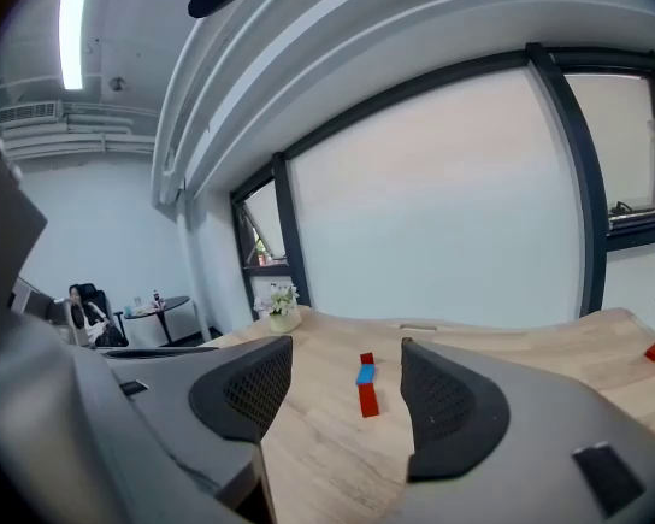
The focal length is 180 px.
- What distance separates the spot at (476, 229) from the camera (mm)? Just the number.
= 622
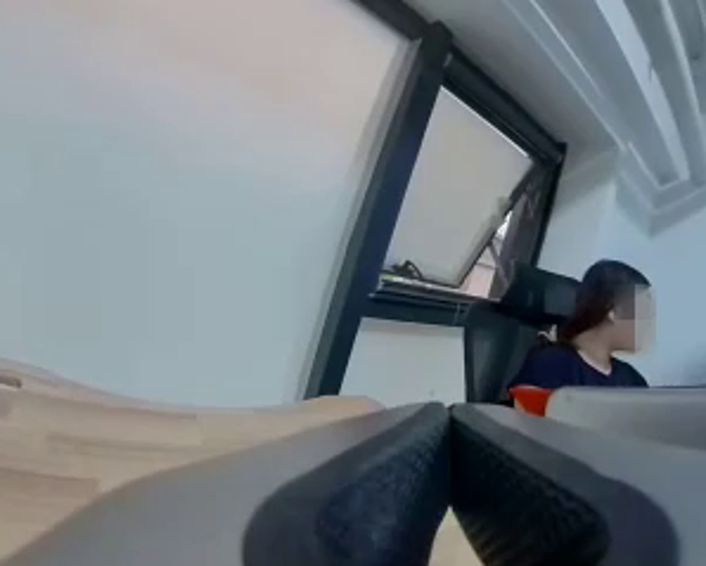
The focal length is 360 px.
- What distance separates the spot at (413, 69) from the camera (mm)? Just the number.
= 947
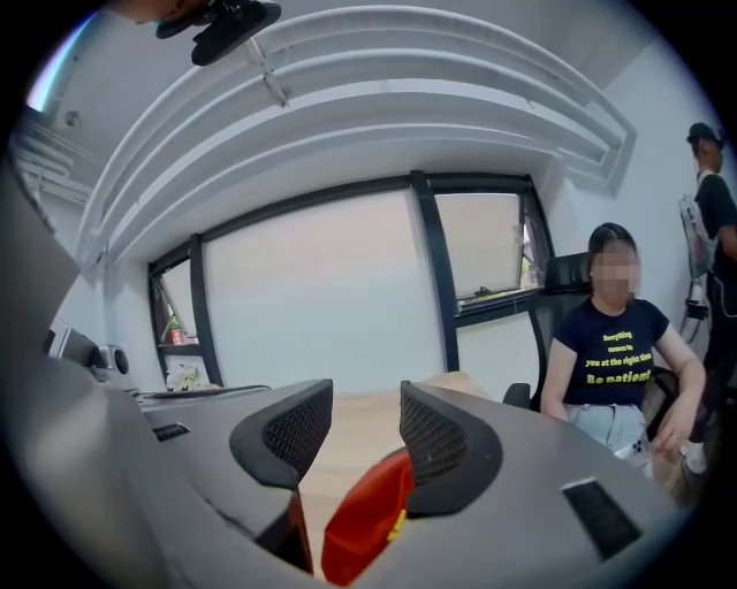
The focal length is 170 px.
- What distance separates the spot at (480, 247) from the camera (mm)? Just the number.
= 1077
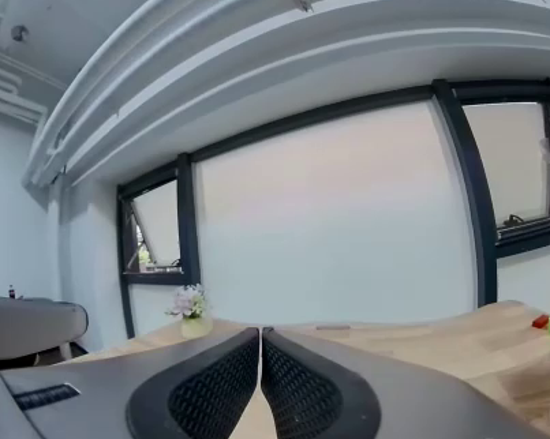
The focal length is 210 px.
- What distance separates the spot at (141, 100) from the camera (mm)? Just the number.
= 1004
